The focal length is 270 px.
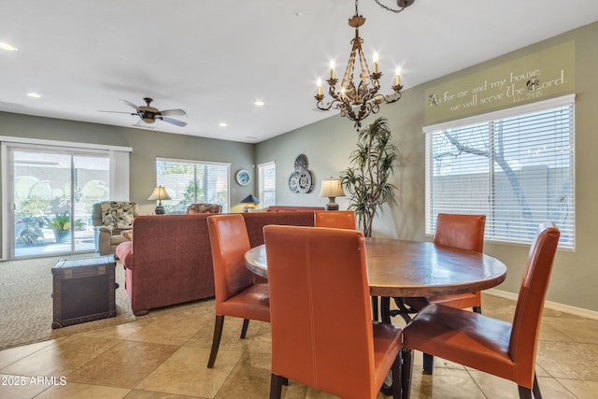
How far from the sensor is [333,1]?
2.14 meters

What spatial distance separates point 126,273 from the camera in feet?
9.52

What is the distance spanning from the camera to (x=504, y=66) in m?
2.96

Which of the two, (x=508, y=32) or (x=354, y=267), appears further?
(x=508, y=32)

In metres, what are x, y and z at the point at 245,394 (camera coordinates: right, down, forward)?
(-0.29, 1.07, 1.50)

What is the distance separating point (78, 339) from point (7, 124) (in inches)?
196

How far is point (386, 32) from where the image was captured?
255 centimetres

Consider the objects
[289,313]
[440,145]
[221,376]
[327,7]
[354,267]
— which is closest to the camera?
[354,267]

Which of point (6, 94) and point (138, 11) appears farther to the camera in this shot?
point (6, 94)

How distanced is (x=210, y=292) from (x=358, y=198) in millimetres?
2386

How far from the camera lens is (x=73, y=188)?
5.35 meters

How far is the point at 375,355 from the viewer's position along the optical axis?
1.07 m

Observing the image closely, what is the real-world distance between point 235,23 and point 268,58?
654 mm

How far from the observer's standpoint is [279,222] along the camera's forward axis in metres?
3.15

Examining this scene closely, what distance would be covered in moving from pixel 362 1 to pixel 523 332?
2.35 m

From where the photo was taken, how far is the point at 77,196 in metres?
5.39

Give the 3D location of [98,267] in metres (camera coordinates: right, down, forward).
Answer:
(-1.75, 0.60, 2.40)

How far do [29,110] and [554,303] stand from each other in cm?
784

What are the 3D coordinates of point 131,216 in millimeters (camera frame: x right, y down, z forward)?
(-3258, 327, 5328)

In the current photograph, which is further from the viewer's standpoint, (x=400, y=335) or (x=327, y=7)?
(x=327, y=7)

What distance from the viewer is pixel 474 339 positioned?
46.5 inches

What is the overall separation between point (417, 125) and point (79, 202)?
626cm

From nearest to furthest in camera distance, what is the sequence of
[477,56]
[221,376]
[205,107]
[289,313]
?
[289,313]
[221,376]
[477,56]
[205,107]
